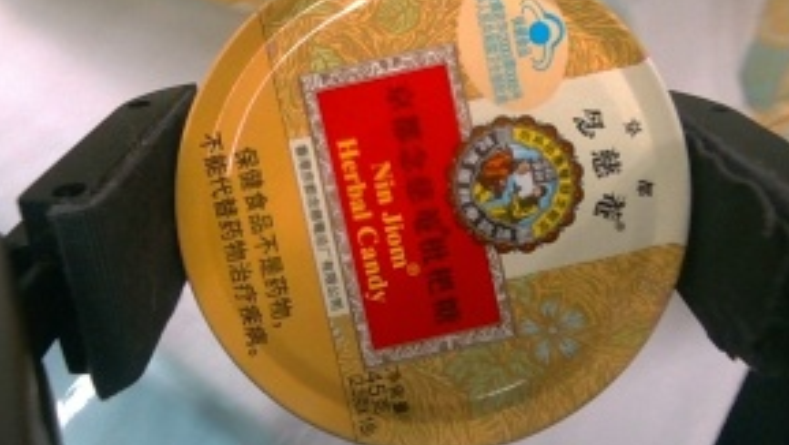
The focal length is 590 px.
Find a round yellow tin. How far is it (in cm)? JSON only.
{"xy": [432, 167], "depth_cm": 7.6}
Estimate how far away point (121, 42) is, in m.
0.233
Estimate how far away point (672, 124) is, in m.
0.079
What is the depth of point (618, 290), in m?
0.080
